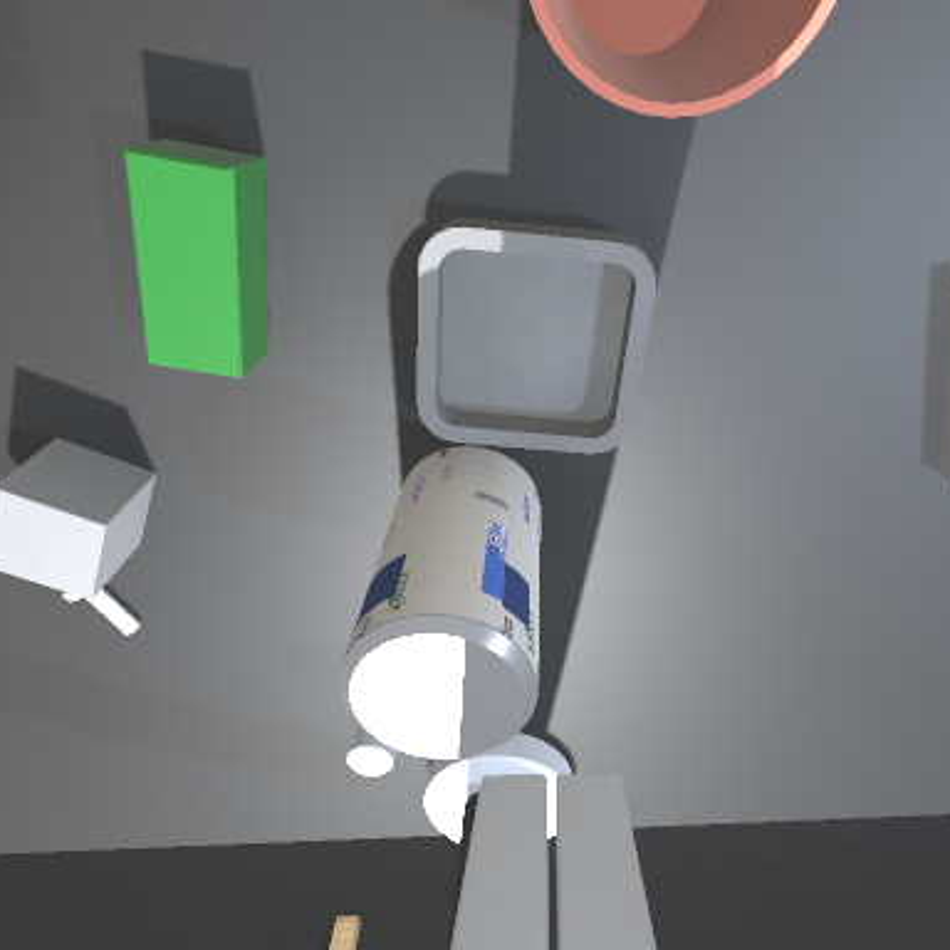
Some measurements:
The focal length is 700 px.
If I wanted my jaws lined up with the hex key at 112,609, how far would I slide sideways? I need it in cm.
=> left by 22.3 cm
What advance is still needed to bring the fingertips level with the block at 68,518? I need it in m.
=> 0.182 m
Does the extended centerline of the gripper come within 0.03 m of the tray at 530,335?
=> yes
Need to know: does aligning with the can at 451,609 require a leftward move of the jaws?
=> yes
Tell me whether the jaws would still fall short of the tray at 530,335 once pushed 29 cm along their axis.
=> no
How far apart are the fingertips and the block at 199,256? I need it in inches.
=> 9.1 in
